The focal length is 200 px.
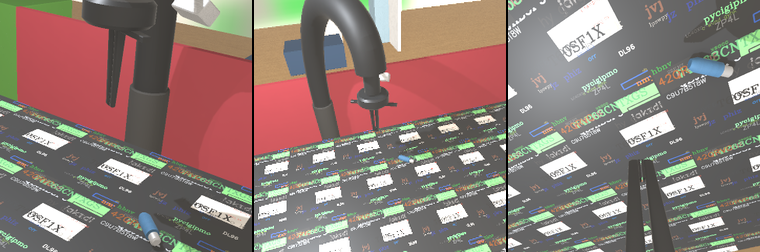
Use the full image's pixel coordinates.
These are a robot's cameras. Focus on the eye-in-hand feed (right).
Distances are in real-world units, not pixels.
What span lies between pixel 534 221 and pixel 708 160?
0.39 metres

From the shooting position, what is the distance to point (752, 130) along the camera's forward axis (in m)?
0.32

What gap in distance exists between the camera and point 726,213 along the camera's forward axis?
1.496ft

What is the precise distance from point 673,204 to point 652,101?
24.9cm

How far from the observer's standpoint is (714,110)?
0.961 feet

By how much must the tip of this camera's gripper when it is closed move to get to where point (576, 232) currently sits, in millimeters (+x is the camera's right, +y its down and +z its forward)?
(-142, 230, 334)

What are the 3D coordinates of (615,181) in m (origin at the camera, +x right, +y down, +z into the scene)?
(-0.034, 0.101, 0.374)

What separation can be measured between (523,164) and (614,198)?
0.597ft

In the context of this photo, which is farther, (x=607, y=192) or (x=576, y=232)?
(x=576, y=232)

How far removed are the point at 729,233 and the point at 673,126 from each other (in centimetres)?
37.2

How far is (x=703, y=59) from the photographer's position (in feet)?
0.78

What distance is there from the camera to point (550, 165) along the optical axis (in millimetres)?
341

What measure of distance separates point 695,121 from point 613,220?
0.30 metres

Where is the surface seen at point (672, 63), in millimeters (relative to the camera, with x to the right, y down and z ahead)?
(46, -75, 248)

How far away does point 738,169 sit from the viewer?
37.0 cm

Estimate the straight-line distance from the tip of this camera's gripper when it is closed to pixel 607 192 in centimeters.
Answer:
27.2

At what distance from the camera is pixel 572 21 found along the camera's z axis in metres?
0.21

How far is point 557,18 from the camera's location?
0.21m

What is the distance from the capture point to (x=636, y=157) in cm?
34.0

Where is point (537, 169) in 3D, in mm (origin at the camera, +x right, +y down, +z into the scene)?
(-170, 77, 347)

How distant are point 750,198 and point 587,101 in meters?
0.38
